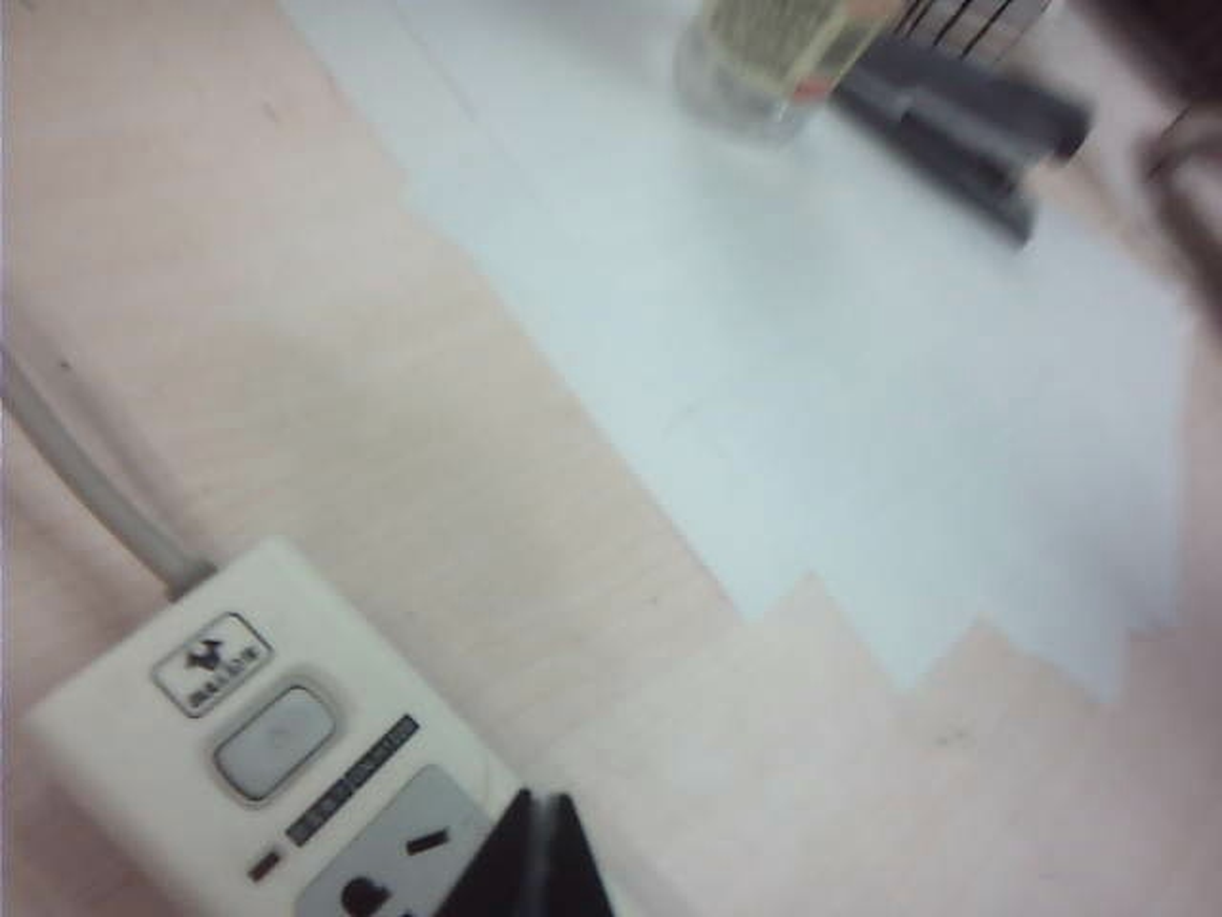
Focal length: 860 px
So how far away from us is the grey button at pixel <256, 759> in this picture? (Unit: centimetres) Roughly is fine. about 16 centimetres
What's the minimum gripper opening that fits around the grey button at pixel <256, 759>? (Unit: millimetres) about 12 millimetres
